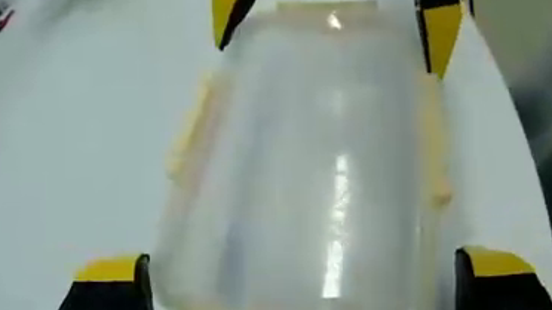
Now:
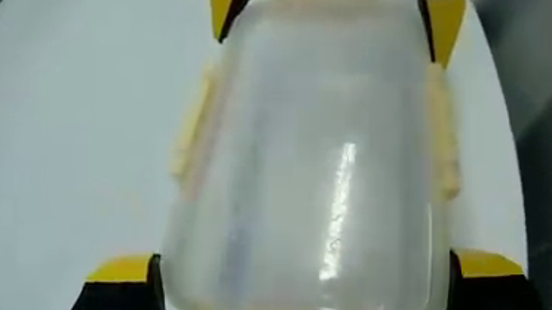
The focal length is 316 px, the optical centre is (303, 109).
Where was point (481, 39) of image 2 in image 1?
[527, 155]
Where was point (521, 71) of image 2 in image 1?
out of view
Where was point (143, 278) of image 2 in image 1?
on the gripper
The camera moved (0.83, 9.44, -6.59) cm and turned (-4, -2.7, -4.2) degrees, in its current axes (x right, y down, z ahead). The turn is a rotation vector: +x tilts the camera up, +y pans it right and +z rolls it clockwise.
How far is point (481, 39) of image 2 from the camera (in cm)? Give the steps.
Same point in image 1: (527, 155)
Lens distortion: too large to triangulate
Estimated depth ≈ 24.3 cm
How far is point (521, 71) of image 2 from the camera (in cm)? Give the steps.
Same point in image 1: out of view, so can't triangulate
Estimated depth ≈ 22.6 cm
